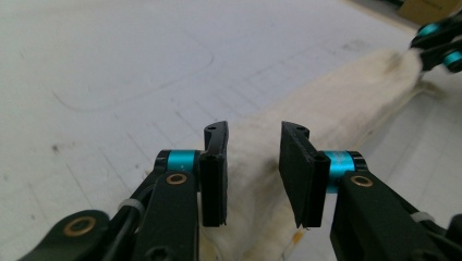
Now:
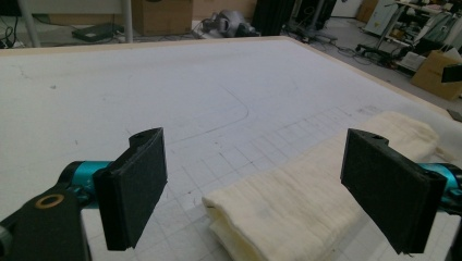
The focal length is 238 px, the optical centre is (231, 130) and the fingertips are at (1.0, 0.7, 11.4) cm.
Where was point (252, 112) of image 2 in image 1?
[218, 58]
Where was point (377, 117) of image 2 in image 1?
[364, 54]
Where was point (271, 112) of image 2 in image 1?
[242, 56]
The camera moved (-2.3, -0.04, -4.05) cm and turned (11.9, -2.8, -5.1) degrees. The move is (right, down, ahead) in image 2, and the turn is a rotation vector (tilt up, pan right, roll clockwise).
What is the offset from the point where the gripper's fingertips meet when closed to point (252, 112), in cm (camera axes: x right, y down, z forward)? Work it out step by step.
Match in image 1: (218, 58)
Lens distortion: small
Without the rotation = (218, 58) rotated by (-11.9, 2.8, 5.1) degrees = (234, 109)
Parallax in x = 234 − 252 = -18 px
Pixels from centre = 234 − 231 = 3 px
Depth = (focal length × move right − pixels from centre × move ahead) ÷ parallax = (238 × (-2.3) − 3 × (-4.05)) ÷ (-18) = (-547.4 − (-12.15)) ÷ (-18) = -535.25 ÷ (-18) = 29.7 cm
Right of the camera = (x − centre x) × depth ÷ focal length = (252 − 231) × 29.7 ÷ 238 = 2.6 cm
Down from the camera = (y − centre y) × depth ÷ focal length = (112 − 130) × 29.7 ÷ 238 = -2.2 cm
From the fingertips = (right, down, depth) − fingertips = (2.6, -2.2, 29.7) − (1.0, 0.7, 11.4) = (1.6, -2.9, 18.3) cm
Between the fingers? no
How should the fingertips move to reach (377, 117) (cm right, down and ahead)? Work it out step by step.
Match in image 1: (364, 54)
Lens distortion: small
Without the rotation = (364, 54) rotated by (-11.9, 2.8, 5.1) degrees = (378, 117)
Parallax in x = 378 − 377 = 1 px, too small to triangulate
Estimated depth ≈ 30.4 cm
Right of the camera ≈ 18.9 cm
Down from the camera ≈ -1.6 cm
From the fingertips = (right, down, depth) − fingertips = (18.9, -1.6, 30.4) − (1.0, 0.7, 11.4) = (17.9, -2.3, 19.0) cm
Between the fingers? no
